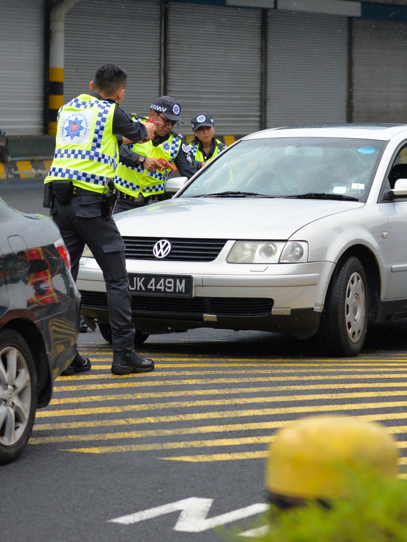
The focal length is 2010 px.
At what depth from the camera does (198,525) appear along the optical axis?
22.7 feet

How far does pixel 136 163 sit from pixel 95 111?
3.35 m

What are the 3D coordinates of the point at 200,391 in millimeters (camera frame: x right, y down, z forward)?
(-17, 676, 11305)

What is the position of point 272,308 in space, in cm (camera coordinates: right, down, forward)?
(45, 24, 1298)

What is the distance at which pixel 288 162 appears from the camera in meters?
15.5

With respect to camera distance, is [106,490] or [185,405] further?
[185,405]

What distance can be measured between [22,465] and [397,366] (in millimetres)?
5340

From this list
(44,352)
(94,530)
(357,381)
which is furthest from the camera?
(357,381)

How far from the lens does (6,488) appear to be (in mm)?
7824

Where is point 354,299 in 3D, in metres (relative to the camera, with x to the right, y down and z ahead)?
(1.03, 0.20, 13.79)

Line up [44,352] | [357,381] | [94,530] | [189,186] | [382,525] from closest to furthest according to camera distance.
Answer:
1. [382,525]
2. [94,530]
3. [44,352]
4. [357,381]
5. [189,186]

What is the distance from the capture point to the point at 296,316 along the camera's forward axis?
13.0 m

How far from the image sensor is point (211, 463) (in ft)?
27.9

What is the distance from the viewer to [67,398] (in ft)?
36.5

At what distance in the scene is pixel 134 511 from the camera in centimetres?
725

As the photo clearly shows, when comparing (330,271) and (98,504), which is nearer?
(98,504)

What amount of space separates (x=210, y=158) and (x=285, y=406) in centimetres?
1015

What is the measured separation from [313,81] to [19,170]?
22802 mm

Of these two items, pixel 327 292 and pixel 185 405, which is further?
pixel 327 292

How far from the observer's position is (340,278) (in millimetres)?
13398

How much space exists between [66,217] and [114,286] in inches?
20.1

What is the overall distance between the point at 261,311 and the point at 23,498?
562cm

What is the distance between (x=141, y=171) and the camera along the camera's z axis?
17.4 meters
